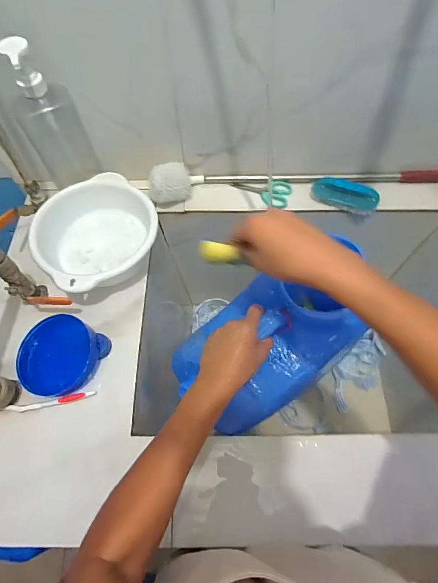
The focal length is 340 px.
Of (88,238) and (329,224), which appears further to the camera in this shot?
(329,224)

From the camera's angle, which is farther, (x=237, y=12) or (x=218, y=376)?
(x=237, y=12)

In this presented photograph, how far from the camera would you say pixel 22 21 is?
1.520ft

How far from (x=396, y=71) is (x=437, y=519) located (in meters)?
0.628

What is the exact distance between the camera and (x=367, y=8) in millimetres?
455

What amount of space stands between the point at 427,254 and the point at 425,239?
1.28 inches

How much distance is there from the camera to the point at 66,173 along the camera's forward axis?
0.611 meters

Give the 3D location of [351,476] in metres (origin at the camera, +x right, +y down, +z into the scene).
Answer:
(0.182, 0.254, 0.466)

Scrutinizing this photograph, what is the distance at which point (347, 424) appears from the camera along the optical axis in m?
0.901

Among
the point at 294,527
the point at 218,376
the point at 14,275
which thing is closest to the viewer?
the point at 218,376

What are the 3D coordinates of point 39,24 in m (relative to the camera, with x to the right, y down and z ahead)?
(-0.246, -0.368, 0.467)

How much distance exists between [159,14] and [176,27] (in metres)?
0.025

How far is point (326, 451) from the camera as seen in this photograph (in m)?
0.483

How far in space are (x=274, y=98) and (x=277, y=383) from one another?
1.510 feet

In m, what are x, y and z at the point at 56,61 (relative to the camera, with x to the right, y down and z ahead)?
(-0.240, -0.340, 0.501)

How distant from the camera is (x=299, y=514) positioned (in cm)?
45.4

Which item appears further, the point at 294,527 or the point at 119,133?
the point at 119,133

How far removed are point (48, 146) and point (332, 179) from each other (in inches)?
20.02

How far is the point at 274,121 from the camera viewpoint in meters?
0.594

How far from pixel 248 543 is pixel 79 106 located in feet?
2.255

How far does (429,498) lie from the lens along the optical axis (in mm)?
437

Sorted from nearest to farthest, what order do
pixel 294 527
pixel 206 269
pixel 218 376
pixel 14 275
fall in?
pixel 218 376 < pixel 294 527 < pixel 14 275 < pixel 206 269

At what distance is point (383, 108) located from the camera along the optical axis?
56.3 centimetres
